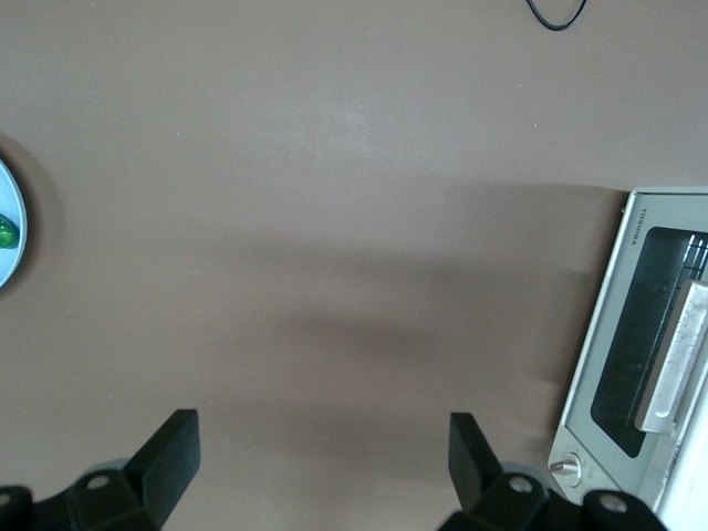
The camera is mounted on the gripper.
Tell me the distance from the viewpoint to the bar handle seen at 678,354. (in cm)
34.5 cm
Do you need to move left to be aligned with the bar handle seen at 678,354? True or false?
False
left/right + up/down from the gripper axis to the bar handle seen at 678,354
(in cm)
Right by 27.0 cm, down by 4.3 cm
